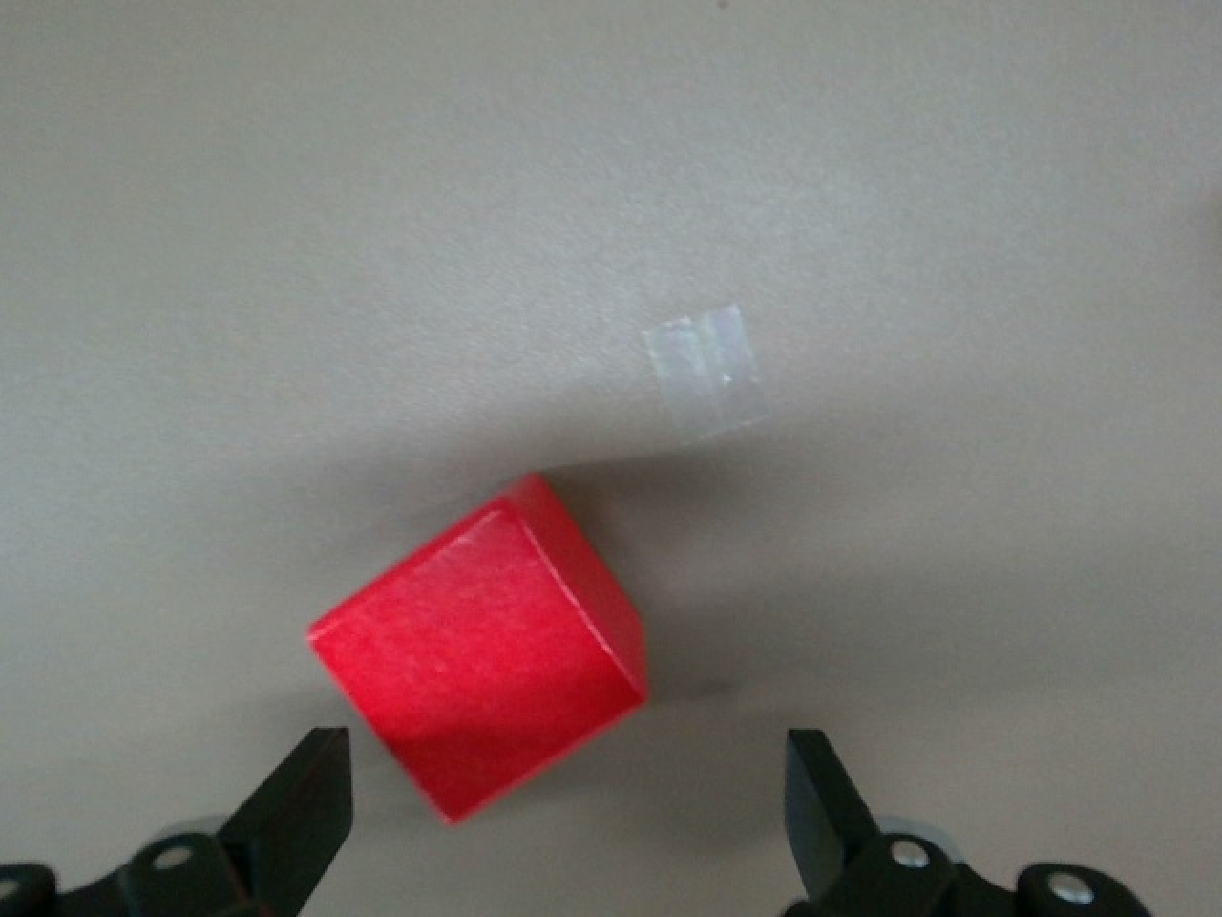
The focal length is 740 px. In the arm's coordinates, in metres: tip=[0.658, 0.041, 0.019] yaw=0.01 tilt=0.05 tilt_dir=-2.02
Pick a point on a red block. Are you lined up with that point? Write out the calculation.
Red block: at (493, 648)
Where the gripper would land: (579, 690)
Offset right in the image ≈ -0.012 m
Offset up in the image ≈ 0.032 m
Image right, in the arm's axes = (cos(yaw), sin(yaw)) = (cos(0.01), sin(0.01)) = (1.000, 0.010)
Image up, in the arm's axes = (-sin(yaw), cos(yaw)) = (-0.010, 1.000)
Move = offset right × image right + offset up × image up = -0.012 × (1.000, 0.010) + 0.032 × (-0.010, 1.000) = (-0.012, 0.032) m
Target = tip + move = (0.658, 0.041) + (-0.012, 0.032) = (0.646, 0.073) m
Length of the move = √((-0.012)² + 0.032²) = 0.034 m
Lined up (within 0.02 m)? 0.034 ≥ 0.02, so no
